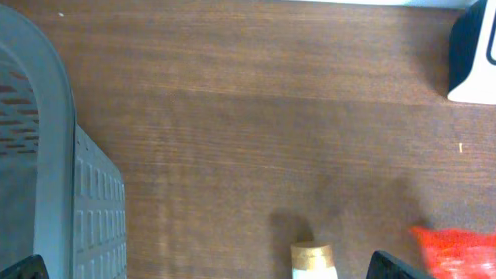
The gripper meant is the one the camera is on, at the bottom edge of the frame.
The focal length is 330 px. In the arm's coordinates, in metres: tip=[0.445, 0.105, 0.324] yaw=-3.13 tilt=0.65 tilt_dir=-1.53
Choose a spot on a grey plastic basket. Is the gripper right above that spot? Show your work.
Grey plastic basket: at (7, 186)
Going straight down, the gripper lands at: (215, 232)
Offset right in the image: about -0.278 m
Offset up in the image: about 0.057 m
Image right, in the arm's axes = (cos(yaw), sin(yaw)) = (cos(-3.13), sin(-3.13)) = (-1.000, -0.012)
Image up, in the arm's axes = (-sin(yaw), cos(yaw)) = (0.012, -1.000)
Move = offset right * image right + offset up * image up = -0.278 * (-1.000, -0.012) + 0.057 * (0.012, -1.000) = (0.279, -0.054) m
Target = tip + move = (0.445, 0.105) + (0.279, -0.054) = (0.724, 0.051) m
Distance to move = sqrt(0.279^2 + (-0.054)^2) = 0.284 m
Lined up (within 0.02 m)? 0.284 >= 0.02, so no
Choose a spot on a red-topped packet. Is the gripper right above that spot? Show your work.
Red-topped packet: at (470, 259)
Going straight down, the gripper lands at: (215, 232)
Offset right in the image: about 0.303 m
Offset up in the image: about -0.030 m
Image right, in the arm's axes = (cos(yaw), sin(yaw)) = (cos(-3.13), sin(-3.13)) = (-1.000, -0.012)
Image up, in the arm's axes = (-sin(yaw), cos(yaw)) = (0.012, -1.000)
Move = offset right * image right + offset up * image up = 0.303 * (-1.000, -0.012) + (-0.030) * (0.012, -1.000) = (-0.303, 0.026) m
Target = tip + move = (0.445, 0.105) + (-0.303, 0.026) = (0.142, 0.131) m
Distance to move = sqrt((-0.303)^2 + 0.026^2) = 0.304 m
Lined up (within 0.02 m)? 0.304 >= 0.02, so no
